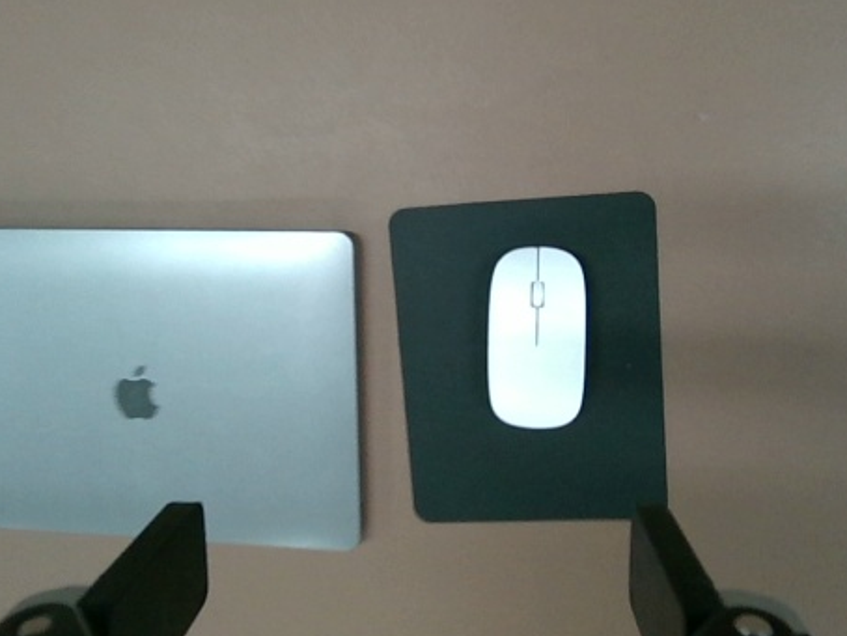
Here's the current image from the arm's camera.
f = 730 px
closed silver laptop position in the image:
(x=142, y=375)
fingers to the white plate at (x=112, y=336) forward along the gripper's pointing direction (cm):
not found
